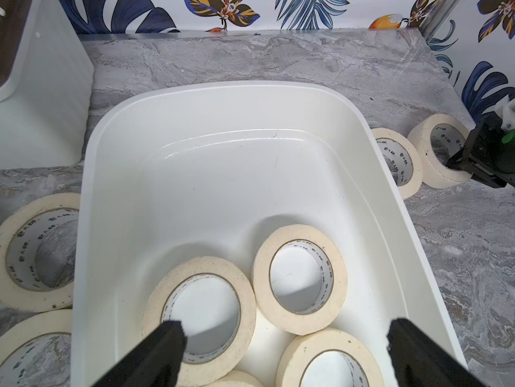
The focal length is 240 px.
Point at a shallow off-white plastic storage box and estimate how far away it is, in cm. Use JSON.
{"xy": [215, 163], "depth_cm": 34.7}
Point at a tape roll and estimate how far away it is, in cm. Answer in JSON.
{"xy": [439, 136], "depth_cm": 43.8}
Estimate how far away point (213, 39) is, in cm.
43.3
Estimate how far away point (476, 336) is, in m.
0.34
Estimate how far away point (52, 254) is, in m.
0.27
